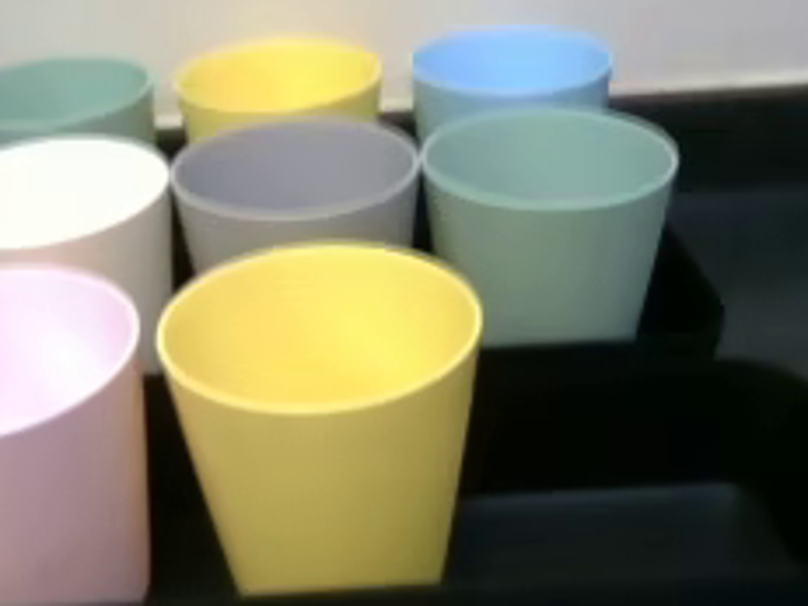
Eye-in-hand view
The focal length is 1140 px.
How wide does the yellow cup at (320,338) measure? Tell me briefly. Measured across, the yellow cup at (320,338) comes to 62 millimeters.
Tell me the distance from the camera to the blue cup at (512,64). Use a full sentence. The distance from the camera to the blue cup at (512,64) comes out to 436 millimeters.
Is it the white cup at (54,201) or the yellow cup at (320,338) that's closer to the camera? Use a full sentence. For the white cup at (54,201) versus the yellow cup at (320,338), closer to the camera is the yellow cup.
